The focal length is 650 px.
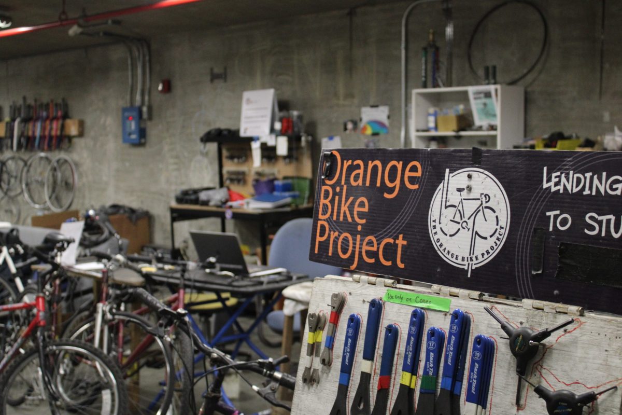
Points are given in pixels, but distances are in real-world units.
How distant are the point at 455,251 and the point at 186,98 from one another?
633 centimetres

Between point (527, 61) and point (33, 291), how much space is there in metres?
3.85

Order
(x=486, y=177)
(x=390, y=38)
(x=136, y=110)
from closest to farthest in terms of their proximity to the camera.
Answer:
(x=486, y=177) < (x=390, y=38) < (x=136, y=110)

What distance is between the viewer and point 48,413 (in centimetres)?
358

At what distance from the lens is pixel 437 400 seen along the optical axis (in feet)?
4.36

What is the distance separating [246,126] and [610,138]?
3298 mm

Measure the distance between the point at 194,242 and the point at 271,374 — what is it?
2.04m

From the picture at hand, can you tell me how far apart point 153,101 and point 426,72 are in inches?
144

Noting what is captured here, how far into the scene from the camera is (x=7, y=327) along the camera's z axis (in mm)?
4160

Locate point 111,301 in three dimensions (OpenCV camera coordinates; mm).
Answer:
(-994, 465, 3234)

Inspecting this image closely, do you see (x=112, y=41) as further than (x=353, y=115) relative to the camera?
Yes

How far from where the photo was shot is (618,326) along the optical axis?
117 cm

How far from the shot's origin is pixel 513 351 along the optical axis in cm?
124

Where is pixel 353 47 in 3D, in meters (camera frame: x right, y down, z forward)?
(0.39, -1.46, 5.96)

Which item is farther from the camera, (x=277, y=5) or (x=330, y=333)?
(x=277, y=5)

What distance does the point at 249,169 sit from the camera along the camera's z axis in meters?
6.69

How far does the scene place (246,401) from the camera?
3818 mm

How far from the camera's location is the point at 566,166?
1.29m

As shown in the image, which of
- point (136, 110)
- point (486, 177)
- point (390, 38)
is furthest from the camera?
point (136, 110)

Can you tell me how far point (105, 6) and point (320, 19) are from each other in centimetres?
200

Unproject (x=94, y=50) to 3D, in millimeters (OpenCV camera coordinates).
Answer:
(-2788, -2022, 8359)

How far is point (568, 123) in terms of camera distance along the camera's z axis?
4.77 m

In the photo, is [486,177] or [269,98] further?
[269,98]
